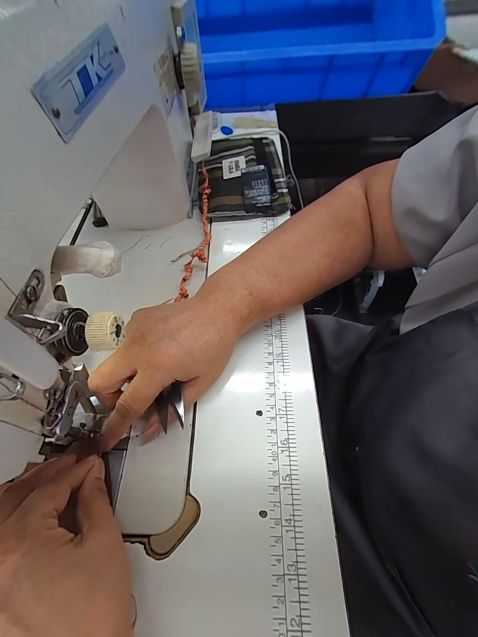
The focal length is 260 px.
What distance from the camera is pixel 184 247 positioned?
341 mm

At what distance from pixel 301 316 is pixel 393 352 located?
10.9cm

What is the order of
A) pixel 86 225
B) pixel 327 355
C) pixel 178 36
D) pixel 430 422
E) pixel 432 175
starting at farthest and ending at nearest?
1. pixel 327 355
2. pixel 86 225
3. pixel 178 36
4. pixel 432 175
5. pixel 430 422

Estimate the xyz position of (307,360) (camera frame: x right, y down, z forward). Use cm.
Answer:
(6.5, 4.0, 25.1)

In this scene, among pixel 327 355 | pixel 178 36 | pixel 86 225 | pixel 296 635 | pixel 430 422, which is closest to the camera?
pixel 296 635

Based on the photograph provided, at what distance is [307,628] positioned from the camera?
0.161m

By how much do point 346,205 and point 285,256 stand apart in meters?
0.087

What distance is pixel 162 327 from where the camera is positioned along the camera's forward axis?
20.7 cm

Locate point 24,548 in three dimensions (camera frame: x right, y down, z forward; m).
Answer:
(-0.100, 0.107, 0.123)

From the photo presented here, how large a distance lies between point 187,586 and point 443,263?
0.303 metres

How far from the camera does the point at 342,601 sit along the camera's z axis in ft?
0.546

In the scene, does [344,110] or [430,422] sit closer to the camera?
[430,422]

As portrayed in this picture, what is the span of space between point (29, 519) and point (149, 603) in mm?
101

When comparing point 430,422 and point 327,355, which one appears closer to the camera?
point 430,422

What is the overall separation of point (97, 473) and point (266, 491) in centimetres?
12.5

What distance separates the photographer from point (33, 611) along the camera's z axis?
0.113 m

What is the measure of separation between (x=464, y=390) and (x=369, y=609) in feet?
0.878

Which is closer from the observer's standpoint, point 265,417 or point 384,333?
point 265,417

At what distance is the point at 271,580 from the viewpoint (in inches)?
6.82

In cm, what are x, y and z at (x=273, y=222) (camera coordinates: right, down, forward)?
(4.6, -12.7, 35.2)

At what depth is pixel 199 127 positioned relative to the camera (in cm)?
35.6

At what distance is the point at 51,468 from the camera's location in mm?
185

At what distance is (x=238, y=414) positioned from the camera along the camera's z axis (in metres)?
0.227
